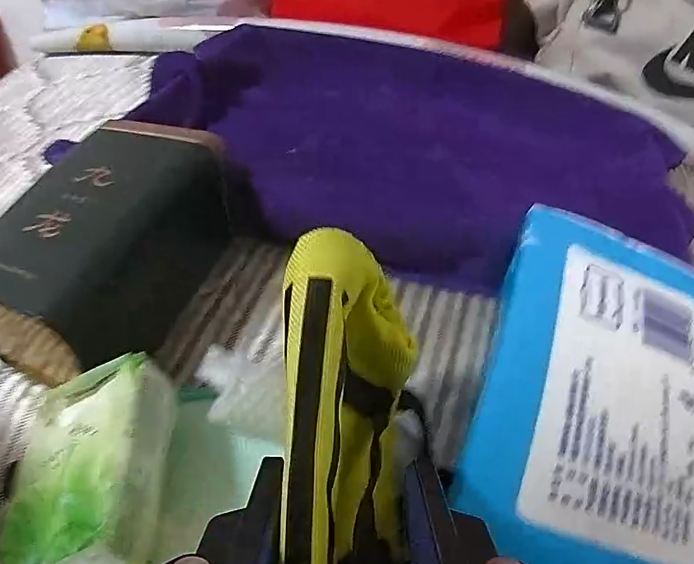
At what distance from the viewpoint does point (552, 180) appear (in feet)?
1.029

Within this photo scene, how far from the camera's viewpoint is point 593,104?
1.130ft

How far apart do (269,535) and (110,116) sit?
0.374 m

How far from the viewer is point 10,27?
63.9 cm

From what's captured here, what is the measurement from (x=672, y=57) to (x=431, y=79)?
0.219 m

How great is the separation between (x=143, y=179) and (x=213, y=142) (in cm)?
4.1

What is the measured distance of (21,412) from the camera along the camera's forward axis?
186mm

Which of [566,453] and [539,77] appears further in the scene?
[539,77]

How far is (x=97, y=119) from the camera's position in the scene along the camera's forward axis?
35.7cm

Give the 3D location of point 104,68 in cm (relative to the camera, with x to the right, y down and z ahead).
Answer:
(-23.5, -21.6, 42.8)

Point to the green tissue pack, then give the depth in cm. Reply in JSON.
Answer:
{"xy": [91, 467], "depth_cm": 12.3}

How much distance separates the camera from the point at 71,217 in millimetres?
178

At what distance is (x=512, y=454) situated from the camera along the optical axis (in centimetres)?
12.6

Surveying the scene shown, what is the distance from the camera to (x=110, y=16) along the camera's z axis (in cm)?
42.8

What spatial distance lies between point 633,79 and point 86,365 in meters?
0.447

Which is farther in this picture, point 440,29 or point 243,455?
point 440,29

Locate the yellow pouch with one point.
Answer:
(339, 408)

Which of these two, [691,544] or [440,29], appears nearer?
[691,544]

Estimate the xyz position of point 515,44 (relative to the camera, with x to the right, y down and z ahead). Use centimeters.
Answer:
(17.2, -25.1, 46.8)
